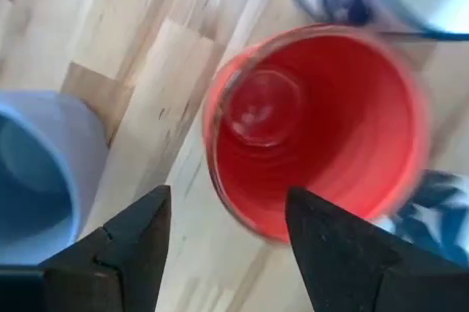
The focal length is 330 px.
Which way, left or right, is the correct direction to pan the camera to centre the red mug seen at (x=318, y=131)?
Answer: Right
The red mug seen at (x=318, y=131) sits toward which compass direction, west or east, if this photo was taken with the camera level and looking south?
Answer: West
